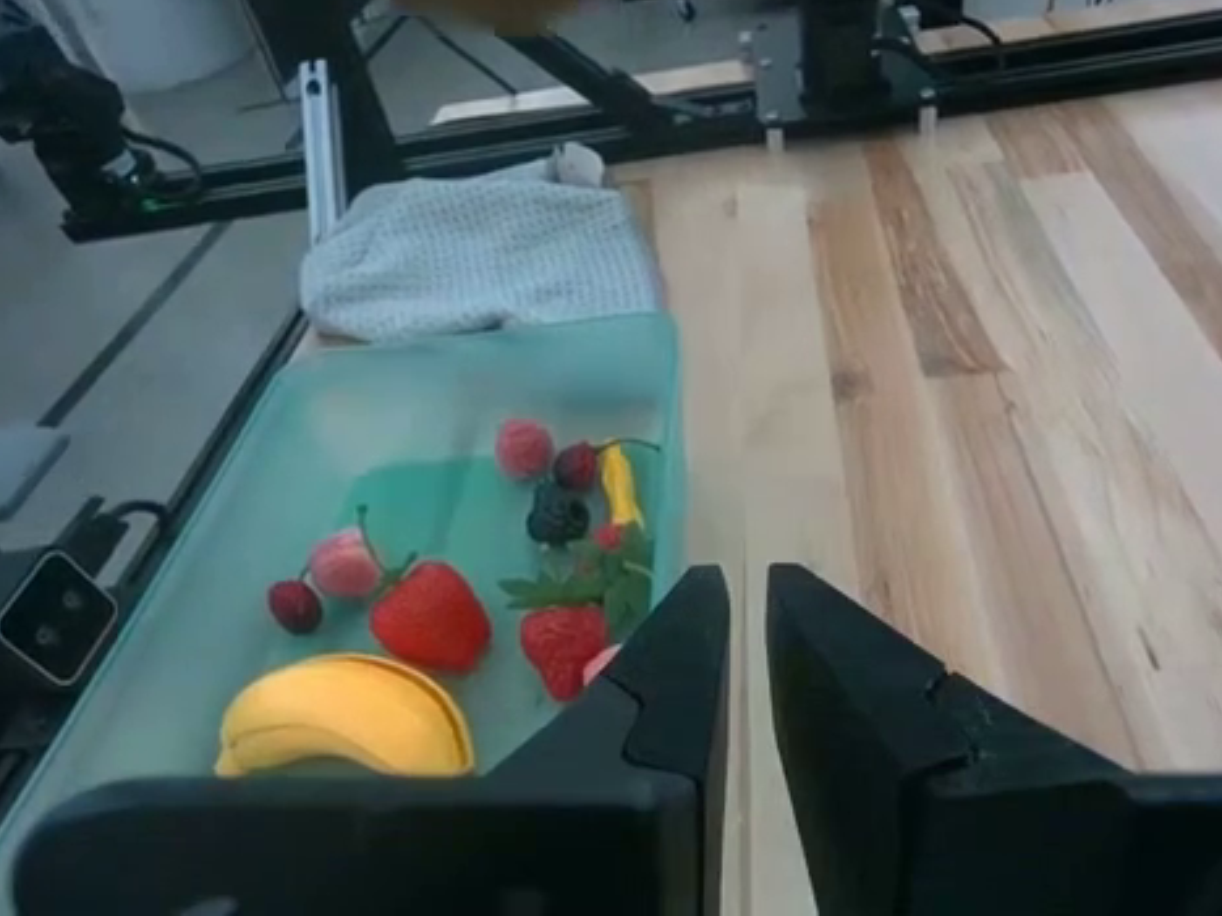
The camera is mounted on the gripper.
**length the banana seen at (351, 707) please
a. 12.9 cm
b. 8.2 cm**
b

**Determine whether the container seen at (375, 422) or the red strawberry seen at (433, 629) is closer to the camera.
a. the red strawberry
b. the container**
a

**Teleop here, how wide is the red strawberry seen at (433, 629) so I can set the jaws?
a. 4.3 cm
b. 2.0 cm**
a

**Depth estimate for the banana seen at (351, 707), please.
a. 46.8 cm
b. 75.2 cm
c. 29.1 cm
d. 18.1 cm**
c

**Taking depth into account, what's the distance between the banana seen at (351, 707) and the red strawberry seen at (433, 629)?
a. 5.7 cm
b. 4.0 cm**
b

